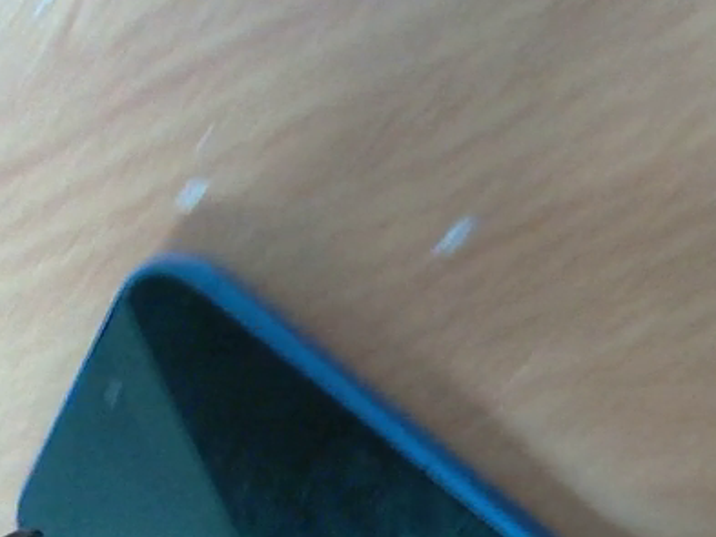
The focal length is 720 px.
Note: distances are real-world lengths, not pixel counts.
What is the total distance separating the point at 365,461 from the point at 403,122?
0.168 feet

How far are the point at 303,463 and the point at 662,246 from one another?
0.06m

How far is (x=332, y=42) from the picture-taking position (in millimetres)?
113

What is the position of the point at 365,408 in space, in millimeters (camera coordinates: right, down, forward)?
(1, 22, 108)

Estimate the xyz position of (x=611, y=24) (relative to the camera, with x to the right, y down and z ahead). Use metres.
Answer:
(0.034, -0.032, 0.096)

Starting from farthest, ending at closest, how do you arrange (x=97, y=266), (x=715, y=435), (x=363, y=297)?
(x=97, y=266) > (x=363, y=297) > (x=715, y=435)

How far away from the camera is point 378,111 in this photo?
111mm

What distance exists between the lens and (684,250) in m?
0.09

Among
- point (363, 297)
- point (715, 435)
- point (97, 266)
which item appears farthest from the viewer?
point (97, 266)

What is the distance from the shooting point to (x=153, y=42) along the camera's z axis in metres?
0.13

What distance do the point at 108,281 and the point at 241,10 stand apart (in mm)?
55

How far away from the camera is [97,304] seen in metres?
0.14

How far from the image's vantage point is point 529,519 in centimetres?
10.2

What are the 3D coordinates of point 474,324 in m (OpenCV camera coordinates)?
(0.017, 0.008, 0.106)

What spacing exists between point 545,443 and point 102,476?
0.08 m

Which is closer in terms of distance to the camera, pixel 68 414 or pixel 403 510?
pixel 403 510

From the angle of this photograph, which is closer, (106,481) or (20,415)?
(106,481)

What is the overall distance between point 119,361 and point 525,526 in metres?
0.07

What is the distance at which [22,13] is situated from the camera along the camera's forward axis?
14.0 centimetres

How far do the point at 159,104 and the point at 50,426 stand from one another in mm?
69

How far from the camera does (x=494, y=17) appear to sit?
10.2 centimetres

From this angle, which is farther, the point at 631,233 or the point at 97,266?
the point at 97,266

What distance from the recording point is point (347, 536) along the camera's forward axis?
10.7 centimetres
